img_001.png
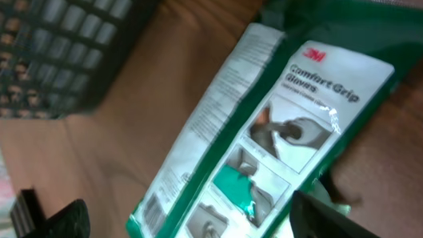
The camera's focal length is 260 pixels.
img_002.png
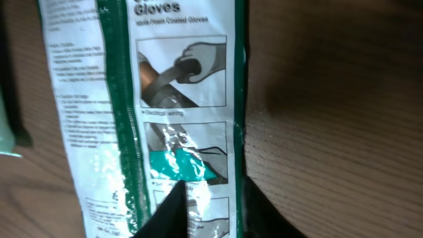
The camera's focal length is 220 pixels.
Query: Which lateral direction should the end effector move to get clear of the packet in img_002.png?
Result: right
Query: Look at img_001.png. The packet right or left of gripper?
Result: right
